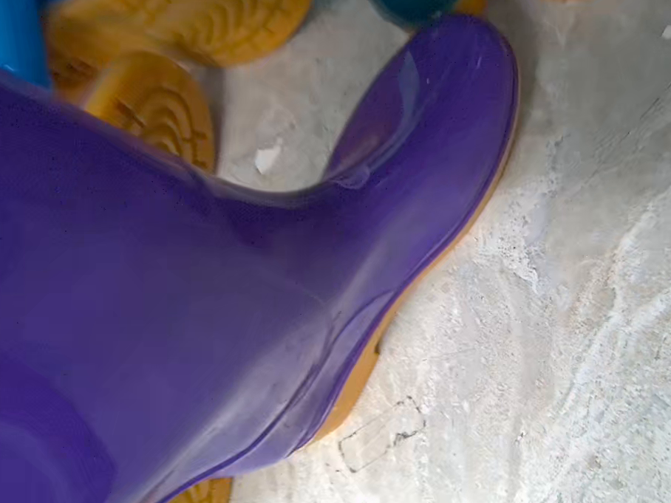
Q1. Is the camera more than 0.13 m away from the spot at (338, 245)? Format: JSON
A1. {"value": true}

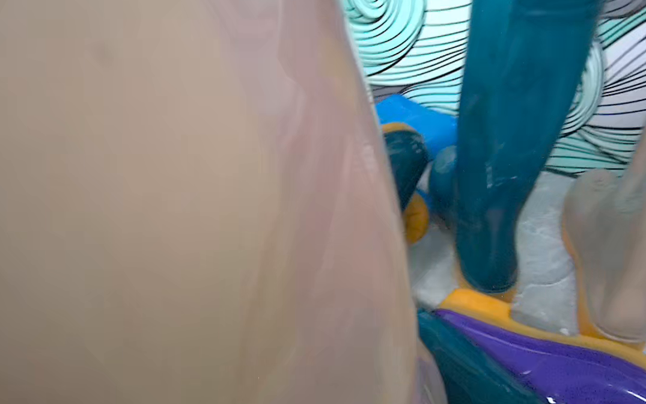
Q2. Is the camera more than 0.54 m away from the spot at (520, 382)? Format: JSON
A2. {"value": false}

